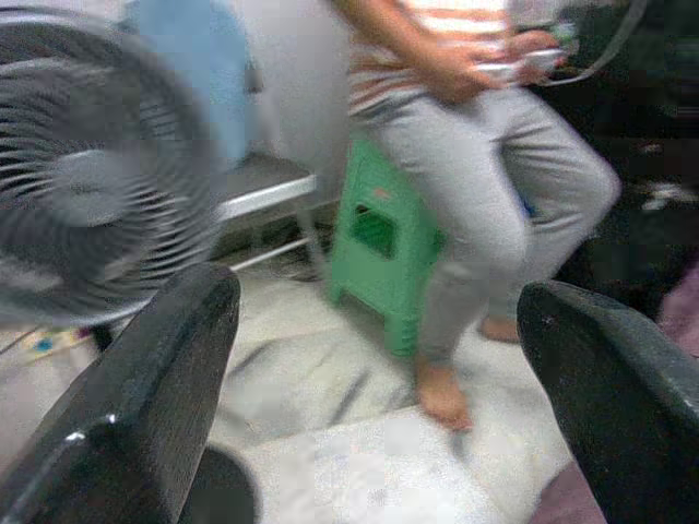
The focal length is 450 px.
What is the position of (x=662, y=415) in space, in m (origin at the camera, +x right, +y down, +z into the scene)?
(0.042, 0.021, 0.060)

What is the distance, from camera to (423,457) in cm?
89.0

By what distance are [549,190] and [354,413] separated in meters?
0.650

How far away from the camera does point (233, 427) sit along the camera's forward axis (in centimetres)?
93.4

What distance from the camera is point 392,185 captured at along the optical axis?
993 millimetres

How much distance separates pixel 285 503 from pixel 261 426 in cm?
17.7

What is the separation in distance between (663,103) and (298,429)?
3.632 feet

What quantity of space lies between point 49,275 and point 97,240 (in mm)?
46

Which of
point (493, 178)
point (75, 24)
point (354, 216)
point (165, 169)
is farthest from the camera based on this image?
point (354, 216)

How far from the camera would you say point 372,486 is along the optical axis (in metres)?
0.839

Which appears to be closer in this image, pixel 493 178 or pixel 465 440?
pixel 493 178

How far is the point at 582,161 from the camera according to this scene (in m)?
0.928

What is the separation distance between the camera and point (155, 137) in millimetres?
396

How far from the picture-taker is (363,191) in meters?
1.070

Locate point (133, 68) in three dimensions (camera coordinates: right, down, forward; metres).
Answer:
(-0.183, -0.163, 0.372)

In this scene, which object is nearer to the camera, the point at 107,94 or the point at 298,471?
the point at 107,94

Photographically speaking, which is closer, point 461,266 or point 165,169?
point 165,169

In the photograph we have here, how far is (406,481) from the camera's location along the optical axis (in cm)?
84.8

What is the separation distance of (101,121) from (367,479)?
759mm

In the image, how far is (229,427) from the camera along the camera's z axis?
93.3 cm

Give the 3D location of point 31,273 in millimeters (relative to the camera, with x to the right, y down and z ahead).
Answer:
(-263, 10, 363)

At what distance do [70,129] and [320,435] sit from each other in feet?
2.484

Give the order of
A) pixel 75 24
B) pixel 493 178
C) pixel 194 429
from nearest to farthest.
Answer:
pixel 194 429 < pixel 75 24 < pixel 493 178
